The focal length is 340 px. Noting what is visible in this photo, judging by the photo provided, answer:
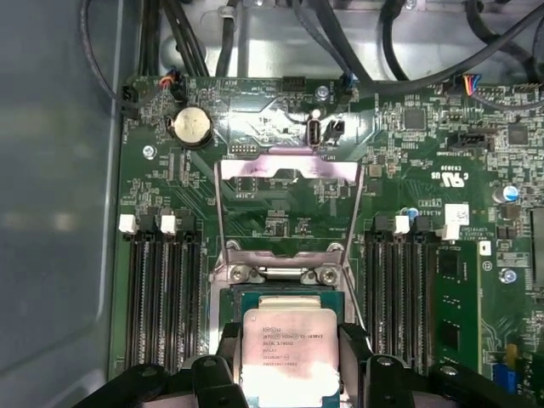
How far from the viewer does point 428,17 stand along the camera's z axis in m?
0.21

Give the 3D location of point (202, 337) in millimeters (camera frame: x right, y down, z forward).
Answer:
(-35, 68, 176)

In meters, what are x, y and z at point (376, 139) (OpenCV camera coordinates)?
(0.059, -0.038, 0.186)

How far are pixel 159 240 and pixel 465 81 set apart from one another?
178 mm

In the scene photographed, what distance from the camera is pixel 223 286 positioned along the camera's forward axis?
176 mm

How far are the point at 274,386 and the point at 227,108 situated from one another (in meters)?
0.14

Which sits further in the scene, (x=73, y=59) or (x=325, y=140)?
(x=325, y=140)

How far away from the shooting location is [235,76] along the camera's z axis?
0.20 meters

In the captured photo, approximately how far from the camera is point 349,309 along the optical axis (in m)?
0.18

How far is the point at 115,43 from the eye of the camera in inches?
7.08

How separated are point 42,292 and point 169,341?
6.9cm

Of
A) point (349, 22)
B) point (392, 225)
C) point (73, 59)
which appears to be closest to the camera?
point (73, 59)

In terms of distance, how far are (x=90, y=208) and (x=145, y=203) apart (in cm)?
2.9

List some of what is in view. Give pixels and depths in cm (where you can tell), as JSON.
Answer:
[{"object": "cpu cover", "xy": [288, 168]}, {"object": "round coin battery", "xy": [191, 127], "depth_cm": 18.0}]

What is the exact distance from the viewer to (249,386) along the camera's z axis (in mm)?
151

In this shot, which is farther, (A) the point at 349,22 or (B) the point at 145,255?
(A) the point at 349,22

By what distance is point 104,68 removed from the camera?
0.559 ft

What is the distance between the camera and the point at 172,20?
0.20m
